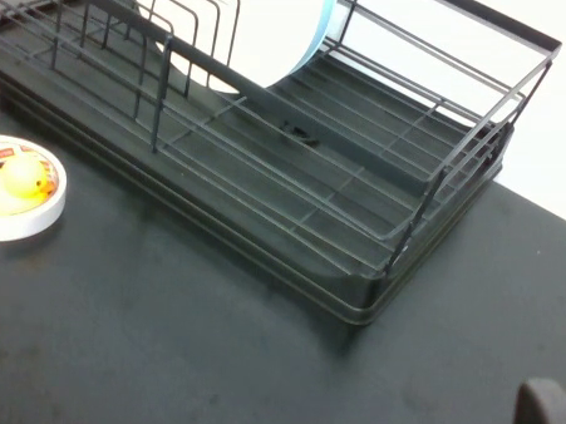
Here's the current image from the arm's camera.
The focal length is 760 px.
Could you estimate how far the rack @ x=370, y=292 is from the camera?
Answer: around 53.0 cm
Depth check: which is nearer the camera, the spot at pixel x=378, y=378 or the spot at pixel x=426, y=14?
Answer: the spot at pixel x=378, y=378
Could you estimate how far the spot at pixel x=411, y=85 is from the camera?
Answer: around 80.9 cm
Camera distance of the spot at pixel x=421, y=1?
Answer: around 77.3 cm
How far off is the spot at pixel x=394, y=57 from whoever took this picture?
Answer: around 81.3 cm
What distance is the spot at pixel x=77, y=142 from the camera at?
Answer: around 60.5 cm
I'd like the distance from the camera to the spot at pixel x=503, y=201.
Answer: around 70.7 cm
